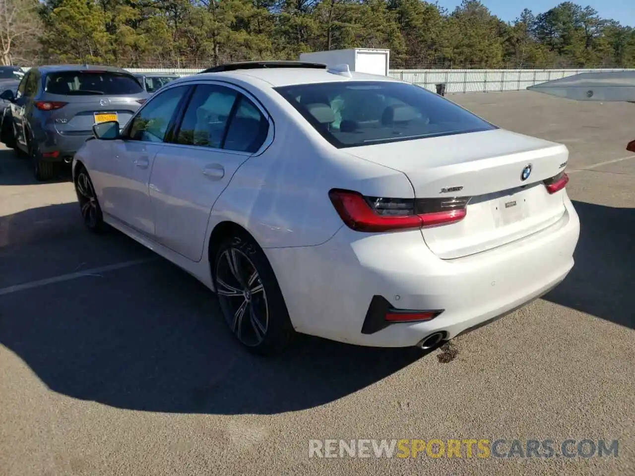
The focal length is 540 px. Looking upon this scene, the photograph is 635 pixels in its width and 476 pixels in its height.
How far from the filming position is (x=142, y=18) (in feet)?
148

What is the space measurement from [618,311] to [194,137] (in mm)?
3186

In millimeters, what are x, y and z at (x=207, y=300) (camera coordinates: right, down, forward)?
(-830, 474, 4090)

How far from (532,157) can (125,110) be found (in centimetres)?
673

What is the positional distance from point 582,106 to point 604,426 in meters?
26.1

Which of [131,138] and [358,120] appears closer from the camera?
[358,120]

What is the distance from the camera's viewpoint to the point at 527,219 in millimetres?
2842

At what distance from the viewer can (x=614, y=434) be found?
8.35ft

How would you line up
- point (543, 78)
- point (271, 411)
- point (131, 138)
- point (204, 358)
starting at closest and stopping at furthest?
point (271, 411), point (204, 358), point (131, 138), point (543, 78)

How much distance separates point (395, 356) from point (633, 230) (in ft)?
12.0

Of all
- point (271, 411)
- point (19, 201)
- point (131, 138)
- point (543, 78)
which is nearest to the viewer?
point (271, 411)

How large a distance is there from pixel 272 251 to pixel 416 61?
60.6 metres

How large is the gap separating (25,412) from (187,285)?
170 centimetres

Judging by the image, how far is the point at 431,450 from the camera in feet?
8.20

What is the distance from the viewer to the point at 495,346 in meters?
3.34

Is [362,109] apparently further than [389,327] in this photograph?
Yes

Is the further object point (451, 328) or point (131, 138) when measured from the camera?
point (131, 138)

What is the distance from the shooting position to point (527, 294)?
282 cm

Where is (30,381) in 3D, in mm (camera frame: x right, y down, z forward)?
(-1644, 818, 3096)

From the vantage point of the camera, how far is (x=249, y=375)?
10.2 feet

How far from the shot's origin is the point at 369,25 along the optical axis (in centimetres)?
5394

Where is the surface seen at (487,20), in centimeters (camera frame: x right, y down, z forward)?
(2452, -3146, 7812)

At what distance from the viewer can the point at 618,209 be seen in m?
6.30
